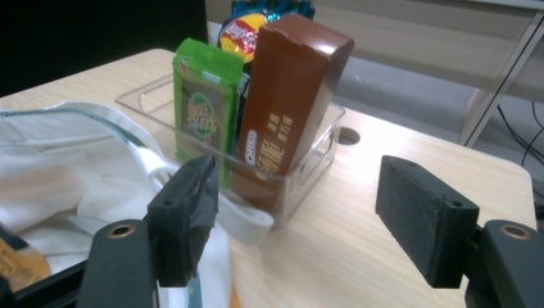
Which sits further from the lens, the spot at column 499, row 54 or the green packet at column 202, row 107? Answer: The spot at column 499, row 54 is more distant.
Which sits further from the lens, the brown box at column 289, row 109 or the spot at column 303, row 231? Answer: The spot at column 303, row 231 is more distant.
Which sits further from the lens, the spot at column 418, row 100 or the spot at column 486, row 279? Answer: The spot at column 418, row 100 is more distant.
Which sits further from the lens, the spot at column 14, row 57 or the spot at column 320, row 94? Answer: The spot at column 14, row 57 is more distant.
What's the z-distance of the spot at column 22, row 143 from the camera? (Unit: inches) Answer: 9.1 inches or so.
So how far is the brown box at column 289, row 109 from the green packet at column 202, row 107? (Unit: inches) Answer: Estimated: 5.4 inches.
